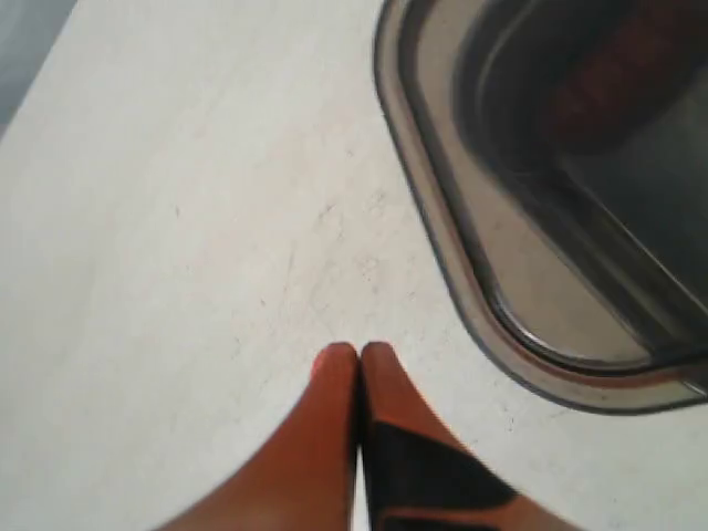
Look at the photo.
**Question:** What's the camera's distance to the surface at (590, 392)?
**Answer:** The camera depth at the surface at (590, 392) is 8.3in.

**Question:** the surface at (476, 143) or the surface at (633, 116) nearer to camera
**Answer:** Checking the surface at (476, 143) against the surface at (633, 116), the one with less depth is the surface at (633, 116).

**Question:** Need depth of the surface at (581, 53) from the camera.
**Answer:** The surface at (581, 53) sits 8.6in from the camera.

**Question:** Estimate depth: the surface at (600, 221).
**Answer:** The surface at (600, 221) appears at a camera distance of 8.3in.

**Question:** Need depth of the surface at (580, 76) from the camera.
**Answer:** The camera's distance to the surface at (580, 76) comes out to 8.6in.

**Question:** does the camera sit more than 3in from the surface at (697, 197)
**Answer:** yep

